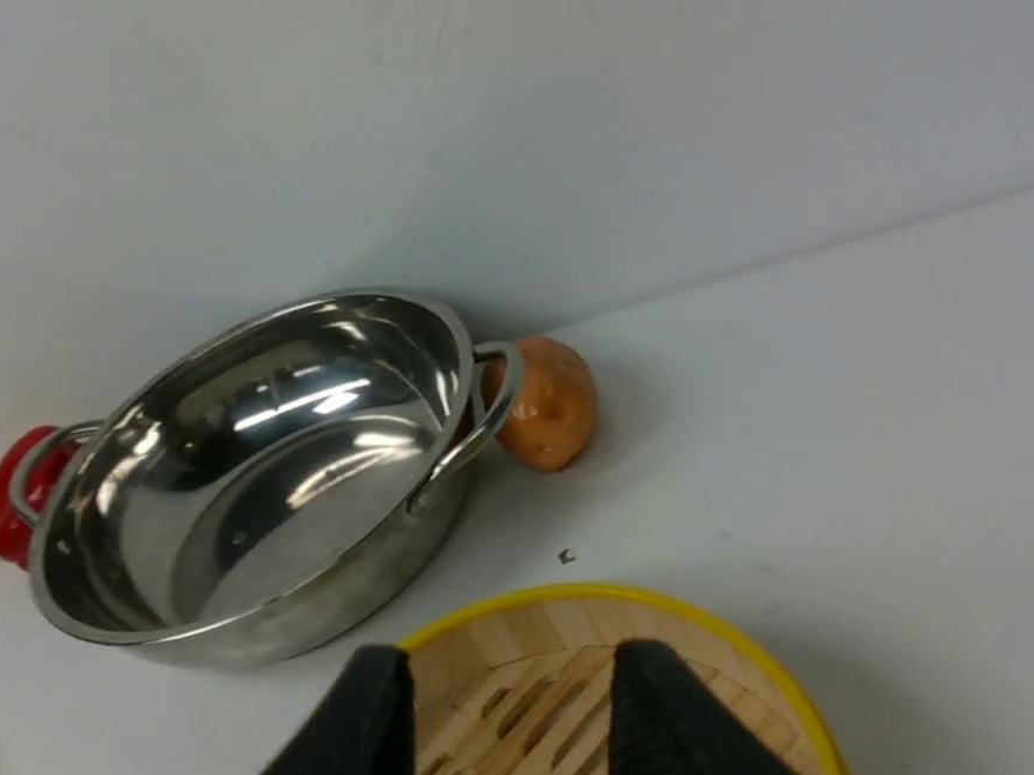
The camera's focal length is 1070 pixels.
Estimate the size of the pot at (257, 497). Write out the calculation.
Real size ≈ 27.3 cm
Opposite edges: (50, 621), (511, 346)
Size in pixels = √((511 - 50)² + (621 - 346)²) = 537 px
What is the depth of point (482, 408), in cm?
58.7
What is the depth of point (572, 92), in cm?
60.9
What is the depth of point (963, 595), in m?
0.44
